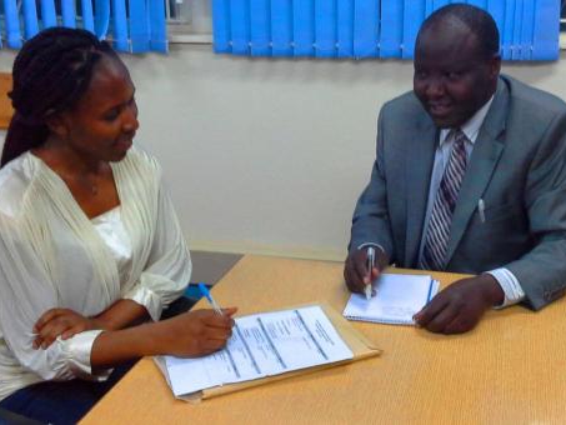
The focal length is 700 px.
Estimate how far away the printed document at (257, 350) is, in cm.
128.2
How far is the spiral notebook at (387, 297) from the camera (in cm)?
151.4
